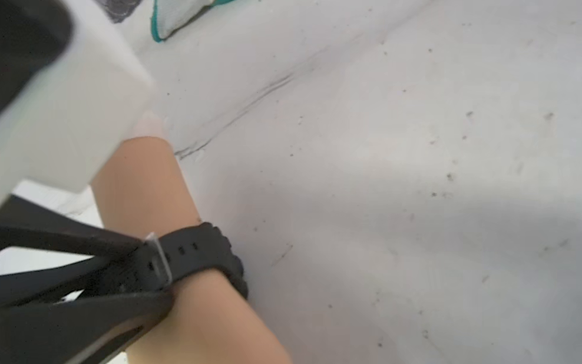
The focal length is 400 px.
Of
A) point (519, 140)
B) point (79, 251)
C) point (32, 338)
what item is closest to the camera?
point (32, 338)

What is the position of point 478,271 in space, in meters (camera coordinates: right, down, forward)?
(0.064, 0.029, 0.151)

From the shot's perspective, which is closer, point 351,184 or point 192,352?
point 192,352

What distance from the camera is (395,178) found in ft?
0.580

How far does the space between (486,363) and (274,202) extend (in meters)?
0.109

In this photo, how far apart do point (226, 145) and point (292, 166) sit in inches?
2.13

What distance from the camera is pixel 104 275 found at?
0.504ft

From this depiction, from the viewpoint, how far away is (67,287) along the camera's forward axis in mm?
146

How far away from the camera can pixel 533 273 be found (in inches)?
5.61

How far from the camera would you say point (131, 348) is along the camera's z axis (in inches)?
6.38

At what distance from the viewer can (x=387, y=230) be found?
17.2 centimetres

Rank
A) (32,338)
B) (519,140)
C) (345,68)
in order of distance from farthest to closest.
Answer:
(345,68) > (519,140) > (32,338)

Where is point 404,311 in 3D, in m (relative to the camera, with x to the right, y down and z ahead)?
(0.042, 0.046, 0.160)

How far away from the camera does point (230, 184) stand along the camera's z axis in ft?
0.758

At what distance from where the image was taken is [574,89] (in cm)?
15.1

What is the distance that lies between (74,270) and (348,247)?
11.6cm

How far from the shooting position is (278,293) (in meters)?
0.192

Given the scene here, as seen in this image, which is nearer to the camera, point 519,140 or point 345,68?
point 519,140

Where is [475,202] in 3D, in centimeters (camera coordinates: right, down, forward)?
(6.6, 0.7, 15.8)

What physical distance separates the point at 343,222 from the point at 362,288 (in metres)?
0.028

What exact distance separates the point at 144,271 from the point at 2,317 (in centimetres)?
6.4

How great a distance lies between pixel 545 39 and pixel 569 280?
81 millimetres
